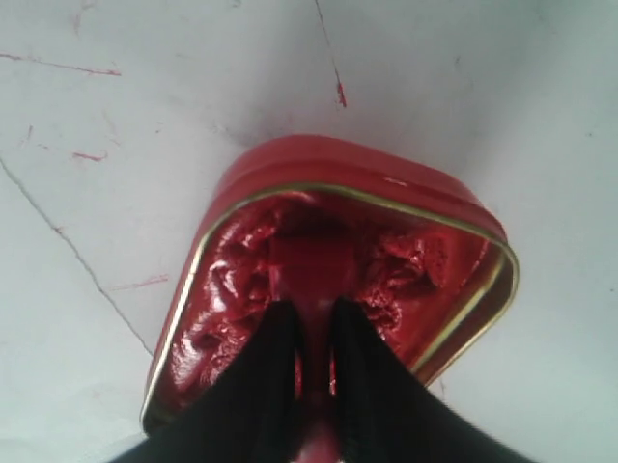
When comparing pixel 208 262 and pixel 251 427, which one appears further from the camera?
pixel 208 262

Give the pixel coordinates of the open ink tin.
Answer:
(359, 160)

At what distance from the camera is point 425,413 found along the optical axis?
0.071 meters

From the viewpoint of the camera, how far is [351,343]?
0.307 feet

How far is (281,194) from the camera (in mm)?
124

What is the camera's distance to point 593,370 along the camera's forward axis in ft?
0.682

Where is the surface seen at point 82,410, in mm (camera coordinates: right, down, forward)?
(-89, 79, 190)

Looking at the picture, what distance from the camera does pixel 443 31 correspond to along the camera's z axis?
149 mm

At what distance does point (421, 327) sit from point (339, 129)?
6.8cm

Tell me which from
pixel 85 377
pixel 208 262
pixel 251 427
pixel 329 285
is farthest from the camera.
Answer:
pixel 85 377

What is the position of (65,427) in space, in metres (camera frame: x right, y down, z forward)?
(-0.097, 0.087, 0.193)

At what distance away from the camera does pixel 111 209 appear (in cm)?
16.2

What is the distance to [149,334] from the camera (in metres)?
0.180

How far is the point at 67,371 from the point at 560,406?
20.8 centimetres

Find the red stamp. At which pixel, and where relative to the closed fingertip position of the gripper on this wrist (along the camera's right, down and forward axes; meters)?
(311, 263), offset (-0.001, -0.019, -0.008)

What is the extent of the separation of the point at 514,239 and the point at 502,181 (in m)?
0.025

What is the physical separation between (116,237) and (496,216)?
136mm

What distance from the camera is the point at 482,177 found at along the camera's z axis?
16.8 cm

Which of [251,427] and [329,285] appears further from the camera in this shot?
[329,285]
